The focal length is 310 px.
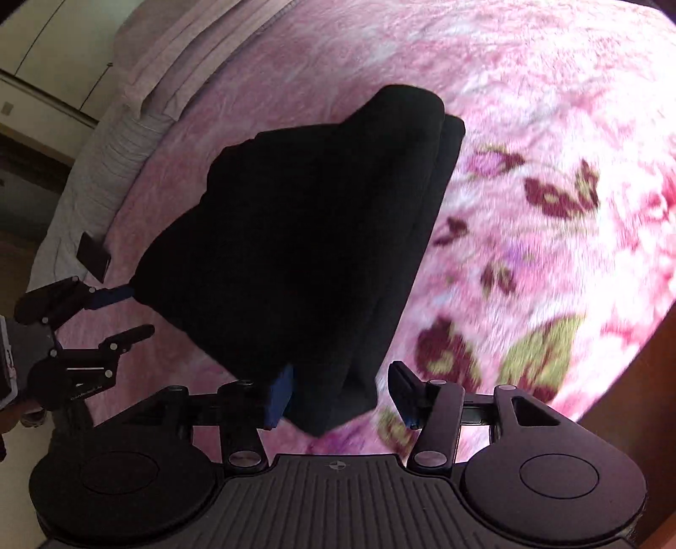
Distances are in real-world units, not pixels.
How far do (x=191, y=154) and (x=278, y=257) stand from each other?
1.234ft

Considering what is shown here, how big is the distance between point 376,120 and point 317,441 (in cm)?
26.3

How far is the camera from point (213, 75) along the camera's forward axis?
564 mm

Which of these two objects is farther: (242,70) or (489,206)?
(242,70)

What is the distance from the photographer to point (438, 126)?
0.678ft

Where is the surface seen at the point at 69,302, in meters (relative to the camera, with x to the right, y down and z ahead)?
(-0.261, 0.013, 0.227)

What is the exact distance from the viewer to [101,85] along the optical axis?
3.675 ft

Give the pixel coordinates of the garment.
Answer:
(303, 236)

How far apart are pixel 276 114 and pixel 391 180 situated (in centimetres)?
27.2

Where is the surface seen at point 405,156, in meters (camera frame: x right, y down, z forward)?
(0.050, -0.093, 0.202)

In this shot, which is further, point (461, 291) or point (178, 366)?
point (178, 366)

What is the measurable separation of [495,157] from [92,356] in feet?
1.258

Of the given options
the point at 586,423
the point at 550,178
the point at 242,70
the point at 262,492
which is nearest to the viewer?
the point at 262,492

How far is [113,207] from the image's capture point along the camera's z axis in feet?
2.055

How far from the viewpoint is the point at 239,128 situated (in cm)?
41.9

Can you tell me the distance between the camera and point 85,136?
4.111 feet

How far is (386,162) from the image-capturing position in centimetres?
20.6

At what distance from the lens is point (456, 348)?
20.1 centimetres
